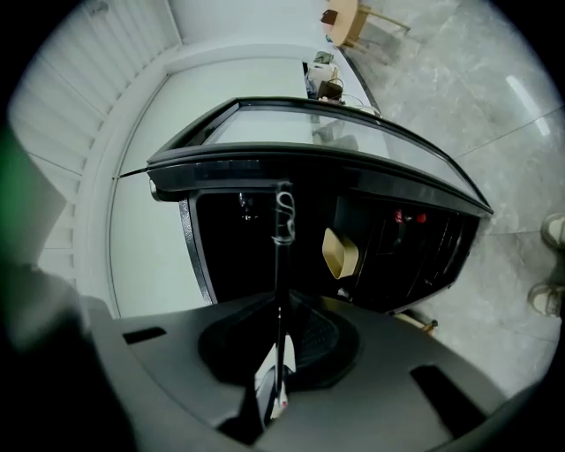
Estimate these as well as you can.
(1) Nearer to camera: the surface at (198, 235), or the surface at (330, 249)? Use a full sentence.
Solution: Between the surface at (198, 235) and the surface at (330, 249), the lens is nearest to the surface at (198, 235).
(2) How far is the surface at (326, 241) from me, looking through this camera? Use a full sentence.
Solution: The surface at (326, 241) has a depth from the camera of 49 centimeters.
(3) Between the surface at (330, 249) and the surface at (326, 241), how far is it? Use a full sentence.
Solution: distance from the surface at (326, 241) to the surface at (330, 249) is roughly 3 centimeters
